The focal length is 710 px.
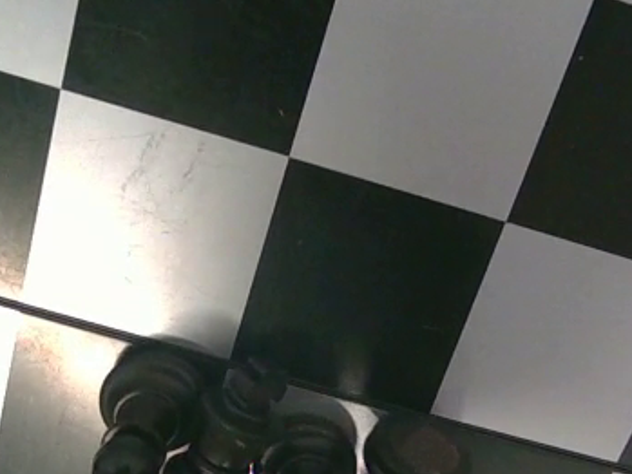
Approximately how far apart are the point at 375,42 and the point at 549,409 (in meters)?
0.060

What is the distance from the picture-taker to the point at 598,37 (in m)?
0.093

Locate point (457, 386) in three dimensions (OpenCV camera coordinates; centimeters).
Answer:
(2.1, 2.3, 10.6)

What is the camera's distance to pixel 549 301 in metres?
0.103

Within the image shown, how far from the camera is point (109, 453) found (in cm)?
8.5

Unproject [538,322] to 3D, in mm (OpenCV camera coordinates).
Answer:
(33, 13, 104)

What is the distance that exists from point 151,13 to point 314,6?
2.1cm

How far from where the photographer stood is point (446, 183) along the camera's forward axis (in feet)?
0.321

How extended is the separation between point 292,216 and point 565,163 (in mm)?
38

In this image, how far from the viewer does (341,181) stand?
0.320 feet

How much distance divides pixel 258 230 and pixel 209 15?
0.095 feet

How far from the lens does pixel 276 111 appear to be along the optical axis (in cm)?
9.5

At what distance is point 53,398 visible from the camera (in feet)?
0.347

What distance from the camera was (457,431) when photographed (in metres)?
0.108

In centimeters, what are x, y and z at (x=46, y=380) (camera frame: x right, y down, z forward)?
(-4.1, 2.2, 10.5)

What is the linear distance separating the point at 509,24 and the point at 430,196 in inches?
0.96

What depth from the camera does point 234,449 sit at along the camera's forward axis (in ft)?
0.313
